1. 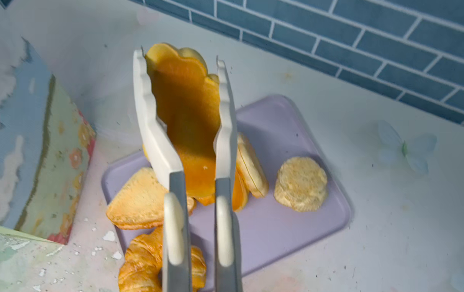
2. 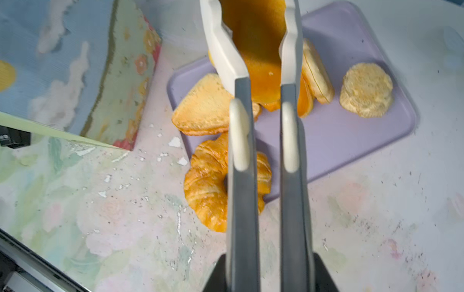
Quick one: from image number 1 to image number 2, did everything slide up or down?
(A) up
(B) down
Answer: (A)
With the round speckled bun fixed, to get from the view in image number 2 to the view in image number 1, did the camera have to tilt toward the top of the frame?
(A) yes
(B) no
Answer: (A)
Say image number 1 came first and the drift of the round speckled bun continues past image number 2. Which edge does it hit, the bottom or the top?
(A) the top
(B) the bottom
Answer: (A)
